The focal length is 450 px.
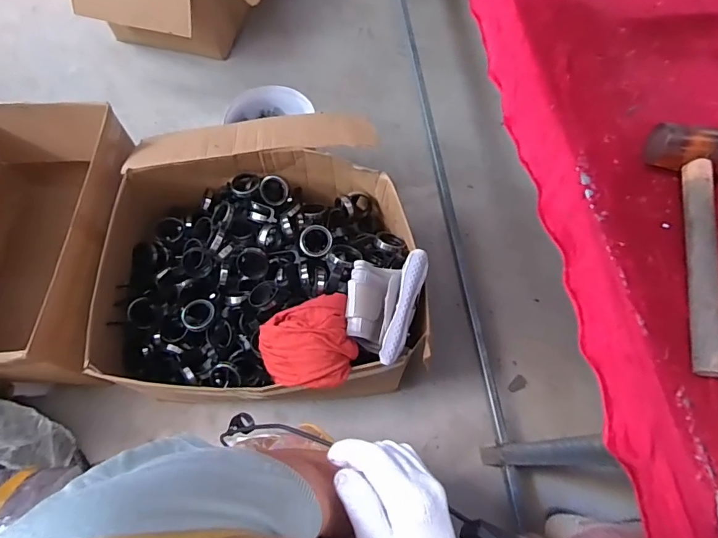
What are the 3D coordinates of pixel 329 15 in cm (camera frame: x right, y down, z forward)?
(-12.4, -104.5, 185.5)

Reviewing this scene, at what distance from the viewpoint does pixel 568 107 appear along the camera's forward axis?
2.155 feet

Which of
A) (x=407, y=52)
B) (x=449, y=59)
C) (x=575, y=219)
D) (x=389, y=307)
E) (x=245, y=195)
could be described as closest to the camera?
(x=575, y=219)

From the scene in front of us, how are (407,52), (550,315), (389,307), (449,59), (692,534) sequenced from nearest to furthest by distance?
(692,534)
(389,307)
(550,315)
(407,52)
(449,59)

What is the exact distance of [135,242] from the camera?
3.548 feet

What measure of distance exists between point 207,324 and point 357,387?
438 mm

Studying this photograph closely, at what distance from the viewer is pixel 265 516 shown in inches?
10.03

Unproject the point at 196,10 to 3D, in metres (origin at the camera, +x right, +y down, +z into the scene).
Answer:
(-0.535, -0.846, 1.441)

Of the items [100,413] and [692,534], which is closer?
[692,534]

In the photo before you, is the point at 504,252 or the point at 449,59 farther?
the point at 449,59

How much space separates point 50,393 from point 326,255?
0.868 metres

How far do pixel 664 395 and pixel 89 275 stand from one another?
1.099 metres

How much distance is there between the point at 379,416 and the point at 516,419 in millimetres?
366

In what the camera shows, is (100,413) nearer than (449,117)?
Yes

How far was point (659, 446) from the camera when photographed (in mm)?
512

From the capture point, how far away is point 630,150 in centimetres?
63.7

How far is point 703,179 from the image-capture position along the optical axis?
57.9 centimetres

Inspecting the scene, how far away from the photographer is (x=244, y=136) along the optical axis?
3.778ft

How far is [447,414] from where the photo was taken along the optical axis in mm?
1187

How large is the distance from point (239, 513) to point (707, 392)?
0.517 metres

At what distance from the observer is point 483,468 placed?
1159mm

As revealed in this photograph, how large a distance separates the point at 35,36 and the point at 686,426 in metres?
2.238

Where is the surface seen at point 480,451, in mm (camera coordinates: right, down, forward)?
(311, 472, 1176)
